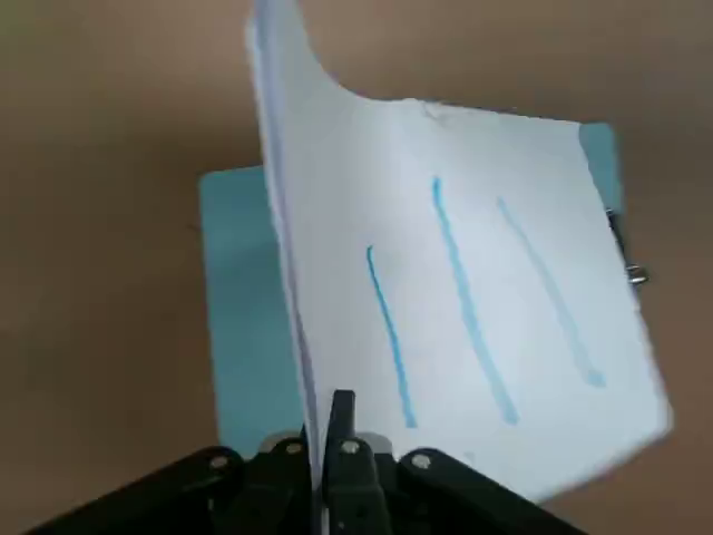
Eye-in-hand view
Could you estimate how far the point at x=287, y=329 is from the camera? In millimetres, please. About 325 millimetres.
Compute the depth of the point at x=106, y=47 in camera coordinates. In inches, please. About 13.9 inches.
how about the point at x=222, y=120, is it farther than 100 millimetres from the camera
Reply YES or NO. YES.
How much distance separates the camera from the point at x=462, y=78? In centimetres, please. About 31.9 centimetres.
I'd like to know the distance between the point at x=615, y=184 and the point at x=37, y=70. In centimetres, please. About 46.5 centimetres.
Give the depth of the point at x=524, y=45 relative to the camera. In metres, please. About 0.315 metres.
